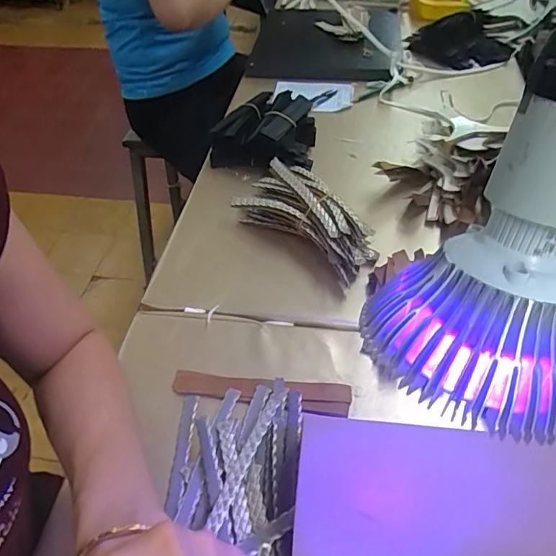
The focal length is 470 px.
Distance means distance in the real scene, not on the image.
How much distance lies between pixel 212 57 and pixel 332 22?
0.280m

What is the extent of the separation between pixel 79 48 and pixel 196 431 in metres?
2.686

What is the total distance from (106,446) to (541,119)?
276 mm

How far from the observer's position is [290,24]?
101.1 cm

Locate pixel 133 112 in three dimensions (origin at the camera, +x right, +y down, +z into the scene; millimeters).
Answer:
(-324, -371, 1064)

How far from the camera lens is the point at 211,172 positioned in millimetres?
688

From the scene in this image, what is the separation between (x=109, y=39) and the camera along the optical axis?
96.6 centimetres

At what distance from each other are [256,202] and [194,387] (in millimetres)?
249

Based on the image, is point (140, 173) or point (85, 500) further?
point (140, 173)

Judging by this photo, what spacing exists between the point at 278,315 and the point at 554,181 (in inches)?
15.66

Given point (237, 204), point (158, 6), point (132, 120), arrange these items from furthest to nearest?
point (132, 120) → point (158, 6) → point (237, 204)

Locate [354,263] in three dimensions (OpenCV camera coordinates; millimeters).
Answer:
(87, -16, 541)

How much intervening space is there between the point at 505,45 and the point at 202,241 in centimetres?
69.1

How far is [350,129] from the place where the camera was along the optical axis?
2.522 ft

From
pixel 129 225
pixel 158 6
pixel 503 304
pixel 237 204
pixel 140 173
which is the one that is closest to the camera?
pixel 503 304

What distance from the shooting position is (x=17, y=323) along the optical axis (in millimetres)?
296

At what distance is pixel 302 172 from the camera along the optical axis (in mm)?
640

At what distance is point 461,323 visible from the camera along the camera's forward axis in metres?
0.161

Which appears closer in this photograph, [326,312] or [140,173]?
[326,312]

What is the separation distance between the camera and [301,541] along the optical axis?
289mm

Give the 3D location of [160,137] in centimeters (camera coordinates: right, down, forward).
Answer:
(-26.3, -31.5, 106.0)

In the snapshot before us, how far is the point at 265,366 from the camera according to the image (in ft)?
1.542

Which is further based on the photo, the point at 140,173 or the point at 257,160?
the point at 140,173
